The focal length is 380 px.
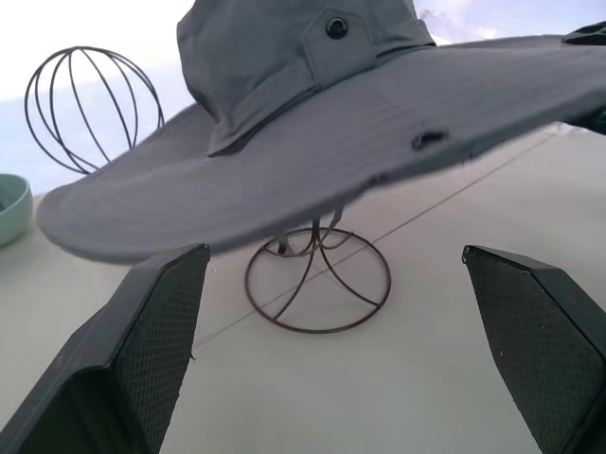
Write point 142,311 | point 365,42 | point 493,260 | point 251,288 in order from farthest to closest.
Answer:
point 251,288, point 365,42, point 493,260, point 142,311

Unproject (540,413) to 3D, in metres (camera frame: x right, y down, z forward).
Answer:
(0.045, 0.035, 0.071)

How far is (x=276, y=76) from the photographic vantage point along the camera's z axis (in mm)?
208

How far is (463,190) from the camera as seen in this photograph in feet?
1.689

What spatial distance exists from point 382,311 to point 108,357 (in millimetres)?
321

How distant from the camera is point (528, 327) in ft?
0.244

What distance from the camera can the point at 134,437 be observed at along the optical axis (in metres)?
0.062

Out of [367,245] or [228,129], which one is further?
[367,245]

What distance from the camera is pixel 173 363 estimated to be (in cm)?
7.5

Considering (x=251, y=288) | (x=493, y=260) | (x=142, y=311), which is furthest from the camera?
(x=251, y=288)

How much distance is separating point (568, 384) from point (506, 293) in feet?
0.078

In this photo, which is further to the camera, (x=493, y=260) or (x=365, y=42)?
(x=365, y=42)

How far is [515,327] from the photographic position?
0.258ft

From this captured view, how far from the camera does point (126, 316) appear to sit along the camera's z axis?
6.4 cm

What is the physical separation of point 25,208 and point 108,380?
0.510m

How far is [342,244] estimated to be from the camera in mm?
432

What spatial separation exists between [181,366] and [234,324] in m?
0.281

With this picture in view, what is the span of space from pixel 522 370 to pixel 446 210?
1.402 feet

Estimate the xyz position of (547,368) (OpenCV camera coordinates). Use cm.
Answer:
(4.5, 2.6, 6.8)

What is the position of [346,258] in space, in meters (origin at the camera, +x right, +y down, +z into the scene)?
(0.046, 0.033, 0.413)

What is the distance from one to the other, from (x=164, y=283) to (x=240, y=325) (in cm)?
28.9

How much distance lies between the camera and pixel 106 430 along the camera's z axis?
0.059 m
